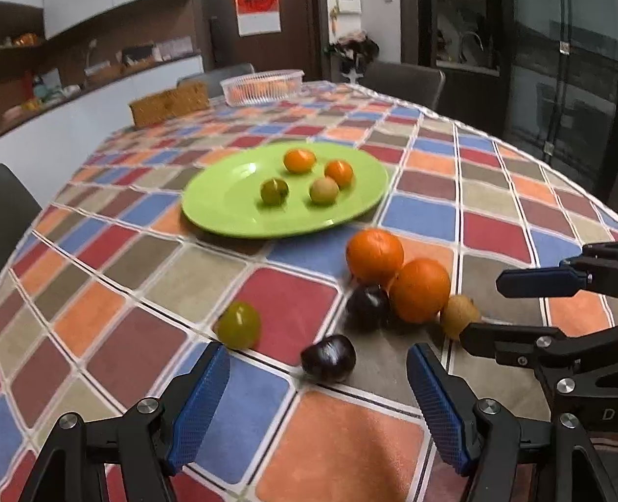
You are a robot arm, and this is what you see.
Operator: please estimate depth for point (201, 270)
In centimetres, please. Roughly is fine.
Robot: 24 cm.
